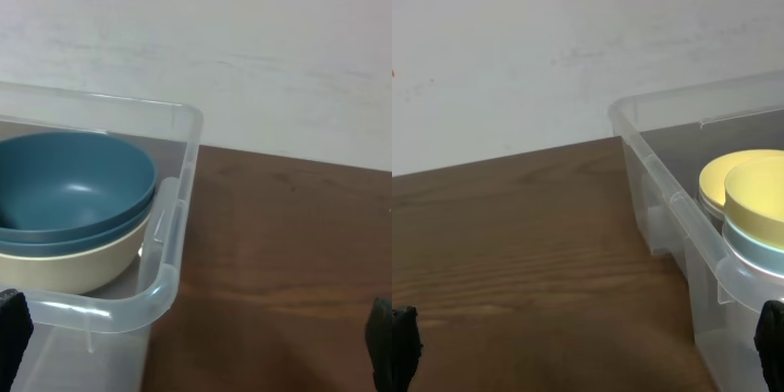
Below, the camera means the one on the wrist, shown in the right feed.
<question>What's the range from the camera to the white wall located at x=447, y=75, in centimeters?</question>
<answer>53.5</answer>
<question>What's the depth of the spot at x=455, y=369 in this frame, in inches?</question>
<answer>10.8</answer>
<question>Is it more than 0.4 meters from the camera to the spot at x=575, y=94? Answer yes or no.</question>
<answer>yes</answer>
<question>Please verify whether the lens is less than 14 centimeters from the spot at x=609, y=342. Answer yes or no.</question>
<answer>no</answer>
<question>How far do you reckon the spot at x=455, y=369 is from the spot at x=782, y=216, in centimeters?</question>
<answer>26.1</answer>
